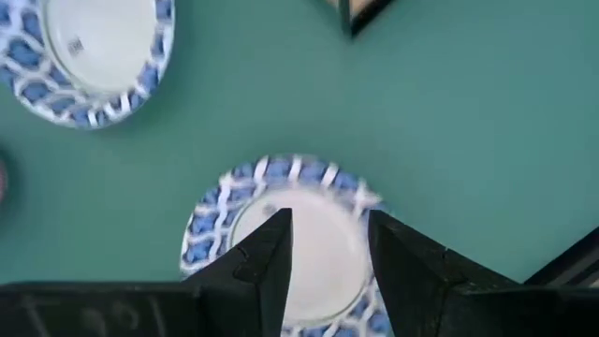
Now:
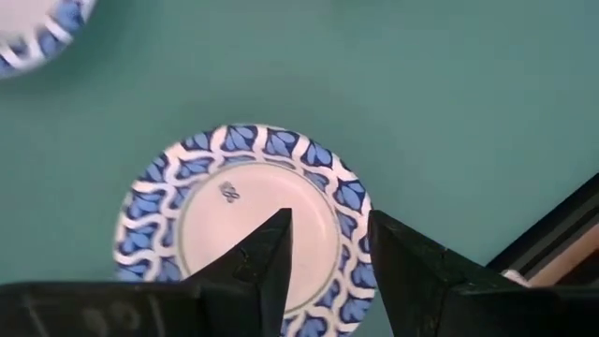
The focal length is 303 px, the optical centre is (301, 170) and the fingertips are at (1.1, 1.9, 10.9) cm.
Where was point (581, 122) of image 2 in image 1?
out of view
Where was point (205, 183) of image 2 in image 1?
[250, 206]
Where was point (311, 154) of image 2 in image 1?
[338, 181]
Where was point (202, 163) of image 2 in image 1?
[248, 189]
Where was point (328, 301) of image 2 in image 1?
[359, 313]
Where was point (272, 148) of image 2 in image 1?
[305, 176]
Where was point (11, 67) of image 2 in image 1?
[109, 119]
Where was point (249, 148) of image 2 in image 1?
[286, 176]
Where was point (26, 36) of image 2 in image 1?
[122, 95]
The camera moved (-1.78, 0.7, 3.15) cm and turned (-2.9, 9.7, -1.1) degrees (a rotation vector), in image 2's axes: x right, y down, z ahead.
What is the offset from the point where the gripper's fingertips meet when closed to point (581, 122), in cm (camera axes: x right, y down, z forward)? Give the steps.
Same point in image 1: out of view, so can't triangulate
Estimated depth ≈ 23.0 cm
Right of the camera ≈ 21.5 cm
Down from the camera ≈ -3.7 cm
Offset = (right, down, depth) − fingertips = (21.5, -3.7, 23.0) − (1.1, 1.9, 10.9) = (20.4, -5.6, 12.1) cm
Would closing now pinch that exact spot? no
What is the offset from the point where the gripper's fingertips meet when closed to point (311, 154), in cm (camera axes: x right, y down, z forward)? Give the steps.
Same point in image 1: (338, 181)
Lens distortion: small
Corrected for the turn = (338, 181) rotated by (2.9, -9.7, 1.1) degrees = (286, 166)
Parallax in x = 286 − 311 = -25 px
Pixels from centre = 286 − 301 = -15 px
Depth = (focal length × move right − pixels from centre × move ahead) ÷ parallax = (303 × (-1.78) − (-15) × 3.15) ÷ (-25) = (-539.34 − (-47.25)) ÷ (-25) = -492.09 ÷ (-25) = 19.7 cm
Right of the camera = (x − centre x) × depth ÷ focal length = (311 − 301) × 19.7 ÷ 303 = 0.7 cm
Down from the camera = (y − centre y) × depth ÷ focal length = (154 − 170) × 19.7 ÷ 303 = -1.0 cm
Offset = (right, down, depth) − fingertips = (0.7, -1.0, 19.7) − (1.1, 1.9, 10.9) = (-0.4, -2.9, 8.8) cm
Would closing now pinch that exact spot? no
